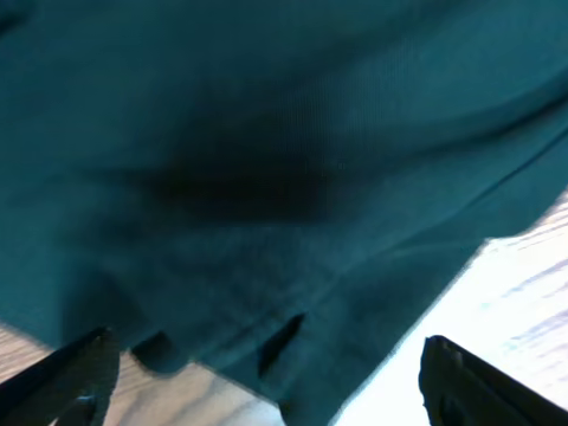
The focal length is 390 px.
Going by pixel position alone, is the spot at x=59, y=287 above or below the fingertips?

Above.

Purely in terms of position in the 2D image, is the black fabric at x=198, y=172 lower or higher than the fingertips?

Higher.

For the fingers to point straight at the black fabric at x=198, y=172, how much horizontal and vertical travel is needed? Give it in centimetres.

Left by 2.5 centimetres and up by 2.6 centimetres.

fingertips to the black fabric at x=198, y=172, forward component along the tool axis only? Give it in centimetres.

5.6 centimetres.

